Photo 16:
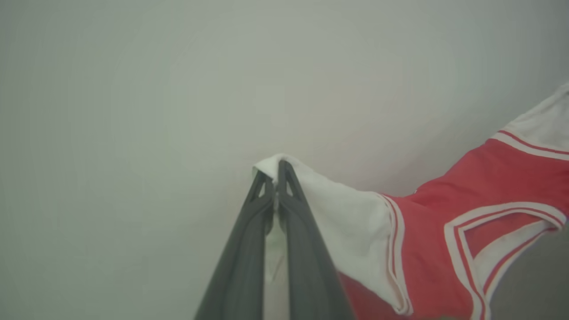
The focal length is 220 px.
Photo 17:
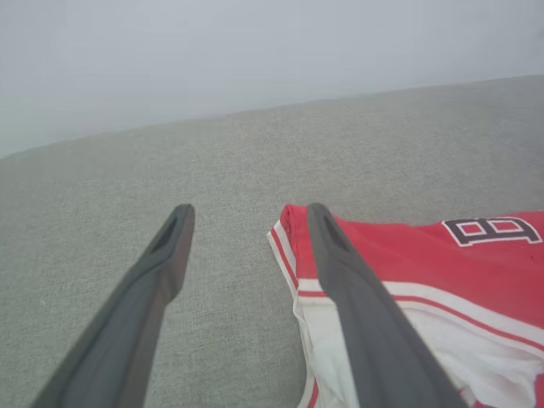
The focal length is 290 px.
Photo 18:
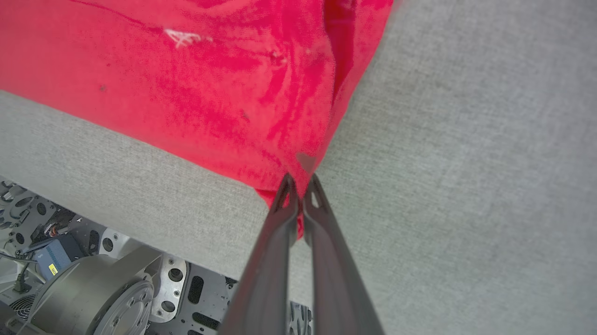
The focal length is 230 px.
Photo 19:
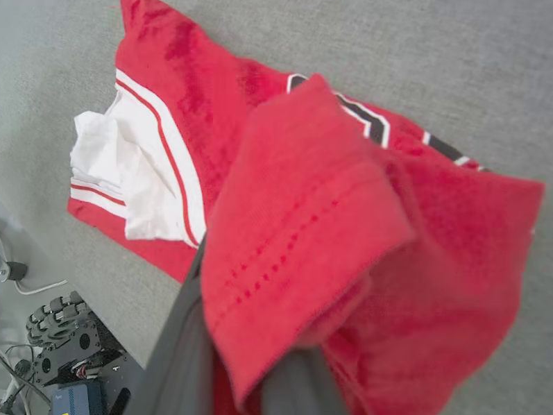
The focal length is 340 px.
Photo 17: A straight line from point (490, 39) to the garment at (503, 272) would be sixty-two centimetres long.
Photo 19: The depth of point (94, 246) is twenty-seven centimetres.
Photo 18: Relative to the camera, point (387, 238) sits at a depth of thirteen centimetres.
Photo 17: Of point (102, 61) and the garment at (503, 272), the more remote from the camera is point (102, 61).
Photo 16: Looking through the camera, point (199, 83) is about twenty-six centimetres away.
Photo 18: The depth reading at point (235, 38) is eleven centimetres.
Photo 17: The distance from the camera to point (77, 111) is fifty-two centimetres.
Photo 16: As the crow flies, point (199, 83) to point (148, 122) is eight centimetres.
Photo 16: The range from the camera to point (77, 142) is twenty-four centimetres.
